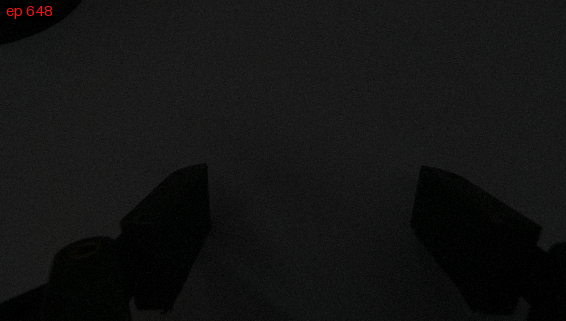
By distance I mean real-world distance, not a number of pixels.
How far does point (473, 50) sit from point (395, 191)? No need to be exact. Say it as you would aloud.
Ten centimetres
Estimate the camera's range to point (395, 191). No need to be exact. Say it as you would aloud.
Eleven centimetres
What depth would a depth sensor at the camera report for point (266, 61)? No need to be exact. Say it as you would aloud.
Fourteen centimetres
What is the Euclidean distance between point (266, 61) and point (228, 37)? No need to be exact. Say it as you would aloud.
Three centimetres
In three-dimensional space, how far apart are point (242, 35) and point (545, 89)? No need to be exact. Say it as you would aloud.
Fifteen centimetres
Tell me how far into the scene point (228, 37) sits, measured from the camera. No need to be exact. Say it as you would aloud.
Fifteen centimetres
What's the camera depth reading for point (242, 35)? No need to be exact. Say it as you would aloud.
Fifteen centimetres
